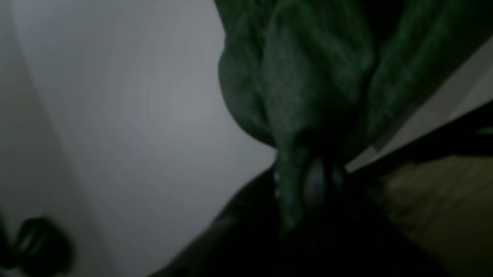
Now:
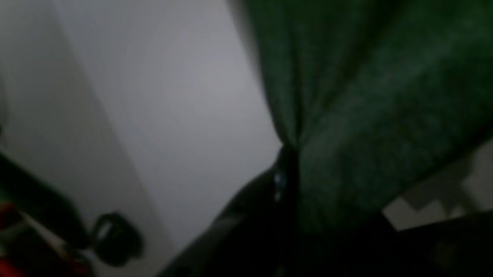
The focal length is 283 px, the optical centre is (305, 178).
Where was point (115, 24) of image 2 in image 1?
[48, 13]
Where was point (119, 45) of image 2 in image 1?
[50, 34]
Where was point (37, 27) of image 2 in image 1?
out of view
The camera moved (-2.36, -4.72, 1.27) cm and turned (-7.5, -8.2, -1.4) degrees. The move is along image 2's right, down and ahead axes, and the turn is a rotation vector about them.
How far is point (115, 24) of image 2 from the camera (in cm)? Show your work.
Same point in image 1: (48, 13)
Lens distortion: too large to triangulate
Depth ≈ 21.8 cm
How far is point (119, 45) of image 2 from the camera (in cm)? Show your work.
Same point in image 1: (50, 34)
Lens distortion: too large to triangulate
Depth ≈ 22.6 cm
